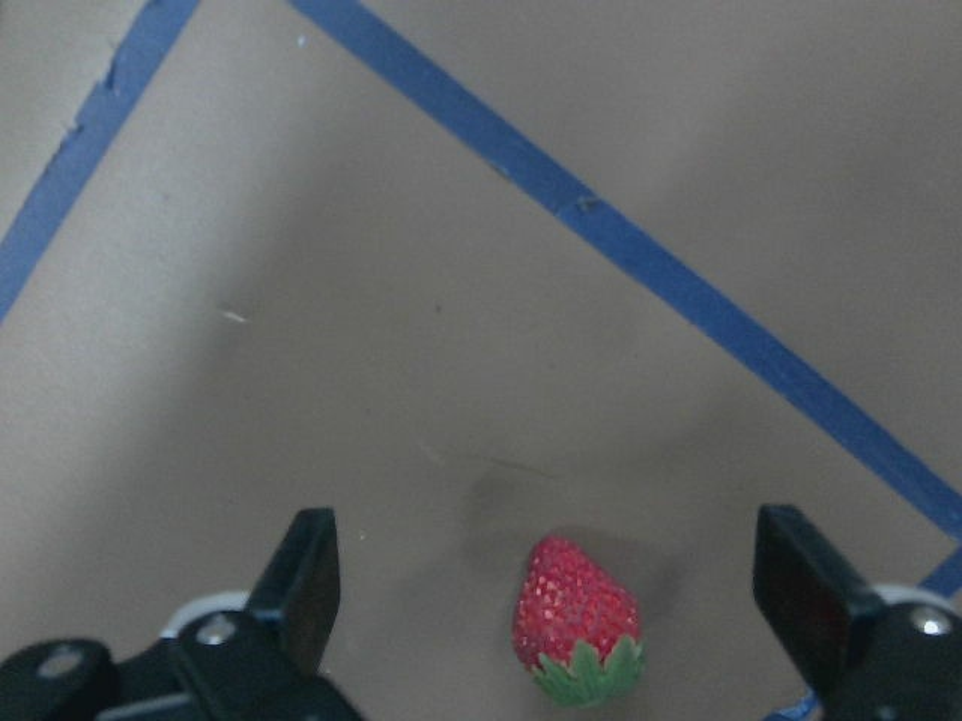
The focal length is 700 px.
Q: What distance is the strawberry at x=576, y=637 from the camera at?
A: 16.9 centimeters
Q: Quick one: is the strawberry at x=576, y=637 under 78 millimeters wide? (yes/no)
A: yes
